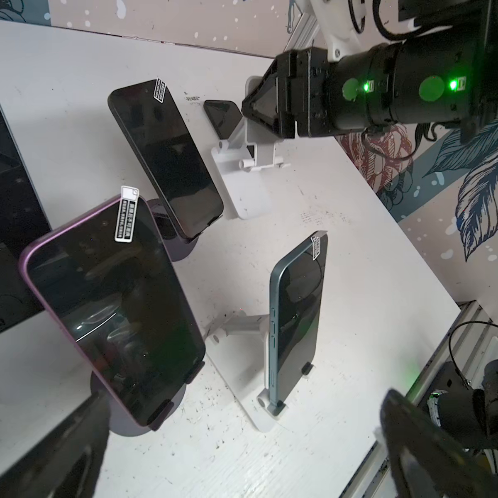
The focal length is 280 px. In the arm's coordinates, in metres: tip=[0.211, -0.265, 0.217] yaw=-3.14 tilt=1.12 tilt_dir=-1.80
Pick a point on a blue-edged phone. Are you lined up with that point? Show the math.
Blue-edged phone: pixel (299, 272)
Where the gripper would land if it went straight down: (154, 429)
Offset right in the image ≈ 0.070 m
Offset up in the image ≈ 0.088 m
Image right, in the arm's axes = (cos(yaw), sin(yaw)) = (cos(-3.14), sin(-3.14)) = (-1.000, -0.002)
Image up, in the arm's axes = (-sin(yaw), cos(yaw)) = (0.002, -1.000)
Move = offset right × image right + offset up × image up = 0.070 × (-1.000, -0.002) + 0.088 × (0.002, -1.000) = (-0.070, -0.088) m
Target = tip + move = (0.211, -0.265) + (-0.070, -0.088) = (0.141, -0.353) m
Distance to move = √((-0.070)² + (-0.088)²) = 0.112 m
Lined up (within 0.02 m)? 0.112 ≥ 0.02, so no
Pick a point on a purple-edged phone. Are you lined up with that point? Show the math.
Purple-edged phone: pixel (105, 286)
Where the gripper would land if it went straight down: (154, 429)
Offset right in the image ≈ -0.053 m
Offset up in the image ≈ 0.060 m
Image right, in the arm's axes = (cos(yaw), sin(yaw)) = (cos(-3.14), sin(-3.14)) = (-1.000, -0.002)
Image up, in the arm's axes = (-sin(yaw), cos(yaw)) = (0.002, -1.000)
Move = offset right × image right + offset up × image up = -0.053 × (-1.000, -0.002) + 0.060 × (0.002, -1.000) = (0.053, -0.060) m
Target = tip + move = (0.211, -0.265) + (0.053, -0.060) = (0.264, -0.325) m
Distance to move = √(0.053² + (-0.060)²) = 0.080 m
Lined up (within 0.02 m)? 0.080 ≥ 0.02, so no
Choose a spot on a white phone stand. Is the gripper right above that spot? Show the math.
White phone stand: pixel (224, 348)
Where the gripper would land if it went straight down: (154, 429)
Offset right in the image ≈ 0.076 m
Offset up in the image ≈ 0.076 m
Image right, in the arm's axes = (cos(yaw), sin(yaw)) = (cos(-3.14), sin(-3.14)) = (-1.000, -0.002)
Image up, in the arm's axes = (-sin(yaw), cos(yaw)) = (0.002, -1.000)
Move = offset right × image right + offset up × image up = 0.076 × (-1.000, -0.002) + 0.076 × (0.002, -1.000) = (-0.076, -0.076) m
Target = tip + move = (0.211, -0.265) + (-0.076, -0.076) = (0.135, -0.341) m
Distance to move = √((-0.076)² + (-0.076)²) = 0.107 m
Lined up (within 0.02 m)? 0.107 ≥ 0.02, so no
